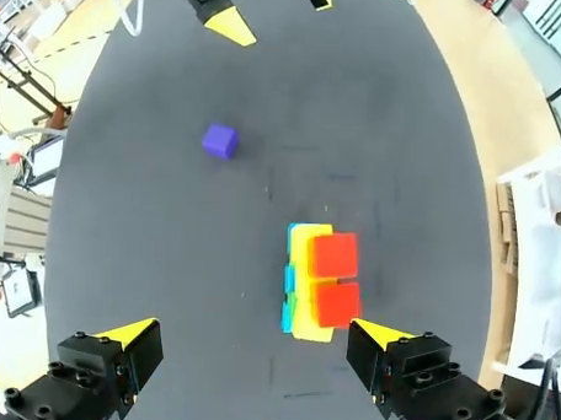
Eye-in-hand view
Q: Please tell me the depth of the red cubes at (337, 305) as seen from the camera. Measure in millimetres.
A: 166
Q: Please compare the surface at (118, 66) and the surface at (341, 332) and say which is nearer to the camera.
A: surface at (341, 332)
Q: Is the gap between the camera and the surface at (341, 297) smaller than 90mm? Yes or no?
A: no
